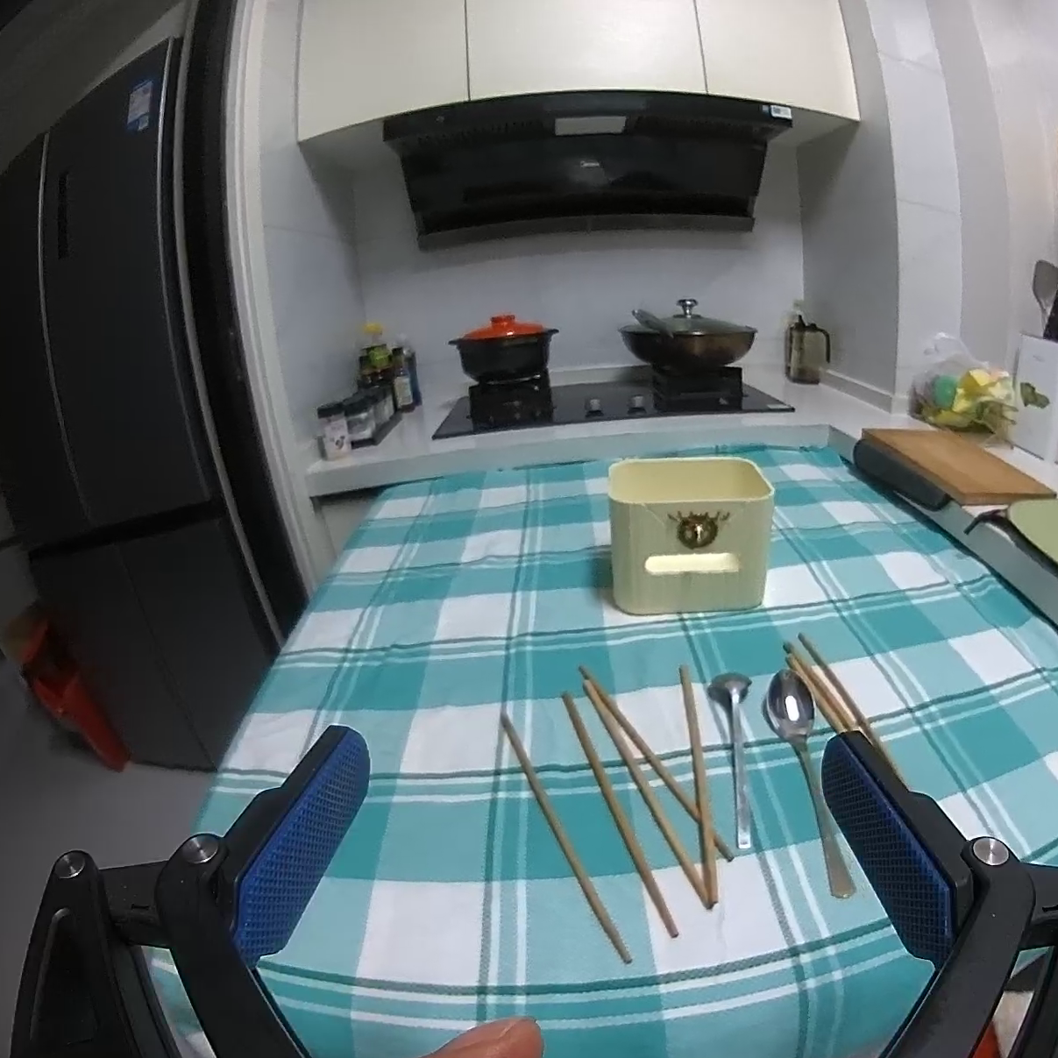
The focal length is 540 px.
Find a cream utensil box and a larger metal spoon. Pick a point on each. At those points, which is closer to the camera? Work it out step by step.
Cream utensil box: pixel (692, 524), depth ~ 49.9 cm
Larger metal spoon: pixel (789, 710), depth ~ 39.6 cm
Compare the depths: 39.6 < 49.9
Answer: larger metal spoon
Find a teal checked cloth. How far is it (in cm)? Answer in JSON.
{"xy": [463, 607], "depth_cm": 58.8}
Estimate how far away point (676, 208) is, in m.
1.14
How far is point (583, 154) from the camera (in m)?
0.98
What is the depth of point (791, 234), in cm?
125.5
